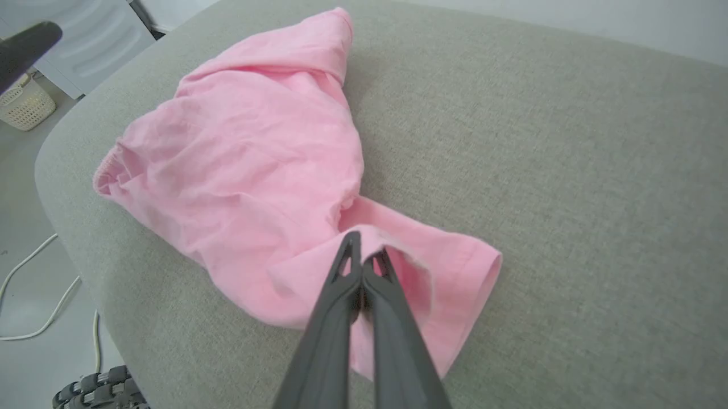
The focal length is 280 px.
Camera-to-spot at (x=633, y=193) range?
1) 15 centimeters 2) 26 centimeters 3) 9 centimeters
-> 1)
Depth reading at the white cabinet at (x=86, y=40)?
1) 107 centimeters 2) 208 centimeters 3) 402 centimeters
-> 1)
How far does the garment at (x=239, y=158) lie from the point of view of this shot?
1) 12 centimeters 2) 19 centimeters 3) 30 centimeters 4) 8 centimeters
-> 2)
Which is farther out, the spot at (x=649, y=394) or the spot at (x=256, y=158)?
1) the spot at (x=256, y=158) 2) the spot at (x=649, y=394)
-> 1)
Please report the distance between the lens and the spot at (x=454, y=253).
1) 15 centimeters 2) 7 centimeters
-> 1)
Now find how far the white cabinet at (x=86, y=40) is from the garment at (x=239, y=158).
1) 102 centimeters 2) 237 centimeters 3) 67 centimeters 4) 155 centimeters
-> 4)
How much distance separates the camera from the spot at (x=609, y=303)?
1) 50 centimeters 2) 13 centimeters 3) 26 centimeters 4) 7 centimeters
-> 2)
